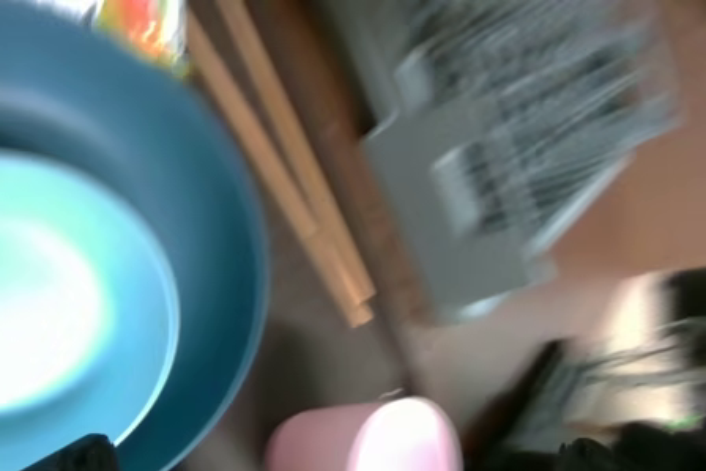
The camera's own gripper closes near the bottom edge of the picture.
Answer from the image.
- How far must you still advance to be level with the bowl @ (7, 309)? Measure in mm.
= 118
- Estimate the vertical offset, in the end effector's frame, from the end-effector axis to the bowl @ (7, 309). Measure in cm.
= down: 3.3
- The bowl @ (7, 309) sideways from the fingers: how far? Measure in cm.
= left: 14.0
